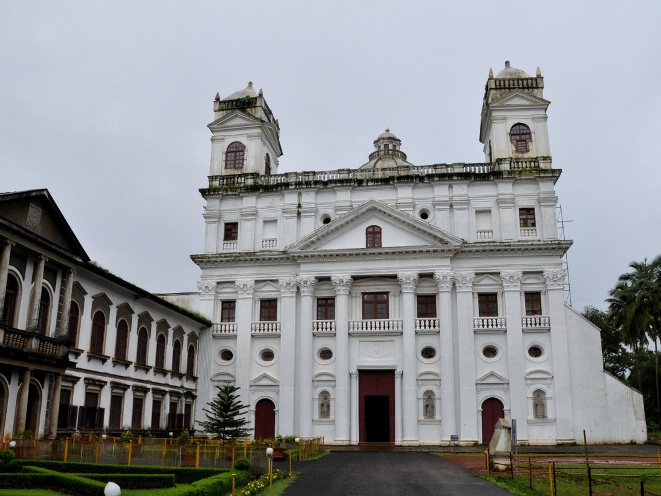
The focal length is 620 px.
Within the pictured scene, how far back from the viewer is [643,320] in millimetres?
46614

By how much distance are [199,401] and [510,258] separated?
21.4m

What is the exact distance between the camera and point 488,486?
713 inches

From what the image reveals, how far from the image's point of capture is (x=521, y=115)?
41483mm

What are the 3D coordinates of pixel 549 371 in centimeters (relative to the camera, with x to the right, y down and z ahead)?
(1286, 725, 3630)

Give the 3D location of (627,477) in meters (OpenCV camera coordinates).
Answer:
(9.29, 7.18, 19.34)

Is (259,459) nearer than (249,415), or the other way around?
(259,459)

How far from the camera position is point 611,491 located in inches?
659

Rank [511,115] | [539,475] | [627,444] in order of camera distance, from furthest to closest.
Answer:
[511,115], [627,444], [539,475]

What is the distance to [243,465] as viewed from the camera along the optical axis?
1951 cm

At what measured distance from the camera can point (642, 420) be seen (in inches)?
1417

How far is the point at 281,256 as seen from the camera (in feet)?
130

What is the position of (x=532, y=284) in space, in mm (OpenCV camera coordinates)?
(12427, 2210, 37997)

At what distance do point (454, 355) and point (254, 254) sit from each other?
14074 millimetres

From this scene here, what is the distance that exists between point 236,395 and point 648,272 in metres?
35.3

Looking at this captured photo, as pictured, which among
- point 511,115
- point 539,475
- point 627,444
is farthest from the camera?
point 511,115

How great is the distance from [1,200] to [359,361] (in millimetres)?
23107

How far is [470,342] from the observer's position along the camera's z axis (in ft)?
121

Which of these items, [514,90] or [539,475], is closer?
[539,475]

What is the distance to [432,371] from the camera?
3704 centimetres

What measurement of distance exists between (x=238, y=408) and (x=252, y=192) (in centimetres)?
1503

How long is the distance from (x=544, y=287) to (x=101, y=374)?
25.6 meters

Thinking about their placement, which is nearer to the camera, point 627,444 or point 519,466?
point 519,466
